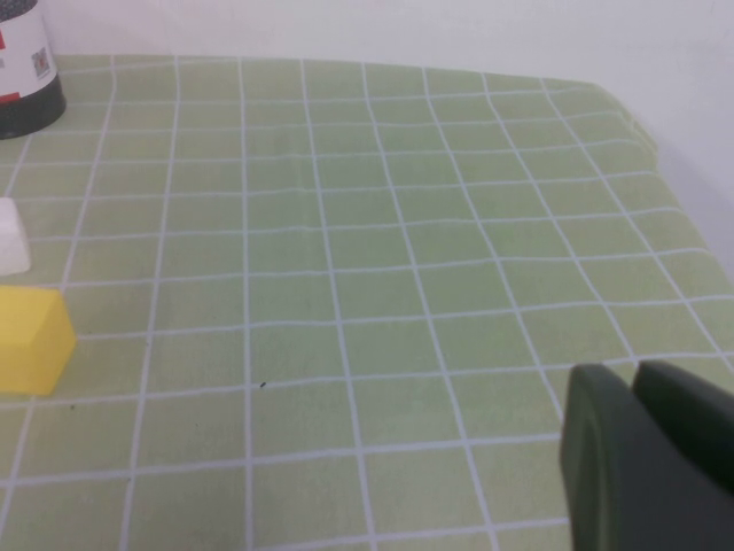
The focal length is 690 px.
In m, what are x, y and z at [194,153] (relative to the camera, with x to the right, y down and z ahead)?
(-0.112, -0.090, 0.478)

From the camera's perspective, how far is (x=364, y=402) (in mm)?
331

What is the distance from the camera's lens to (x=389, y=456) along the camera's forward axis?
31.0 cm

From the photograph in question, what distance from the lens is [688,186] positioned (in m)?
0.651

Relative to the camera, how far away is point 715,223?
0.681m

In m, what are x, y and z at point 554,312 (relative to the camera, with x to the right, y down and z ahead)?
(0.110, 0.017, 0.387)

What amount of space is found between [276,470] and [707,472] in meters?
0.240

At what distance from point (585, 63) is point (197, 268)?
37.2 centimetres

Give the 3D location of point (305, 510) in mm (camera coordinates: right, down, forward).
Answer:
(-21, 94, 288)

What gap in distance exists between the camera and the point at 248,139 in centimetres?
49.5

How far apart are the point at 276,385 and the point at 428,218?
16.5 cm

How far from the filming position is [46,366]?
317 millimetres

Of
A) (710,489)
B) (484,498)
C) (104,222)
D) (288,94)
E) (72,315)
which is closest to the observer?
(710,489)

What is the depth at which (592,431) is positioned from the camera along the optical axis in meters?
0.104

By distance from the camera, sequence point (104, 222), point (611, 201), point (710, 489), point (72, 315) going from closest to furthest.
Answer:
1. point (710, 489)
2. point (72, 315)
3. point (104, 222)
4. point (611, 201)

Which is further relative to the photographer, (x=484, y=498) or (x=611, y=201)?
(x=611, y=201)

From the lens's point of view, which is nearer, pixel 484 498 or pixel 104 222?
pixel 484 498

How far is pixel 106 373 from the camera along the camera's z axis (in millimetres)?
332

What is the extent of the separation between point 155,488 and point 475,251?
0.754ft

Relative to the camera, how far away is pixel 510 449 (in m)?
0.318

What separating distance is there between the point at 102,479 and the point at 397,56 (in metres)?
0.407

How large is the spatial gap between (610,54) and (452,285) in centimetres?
29.4
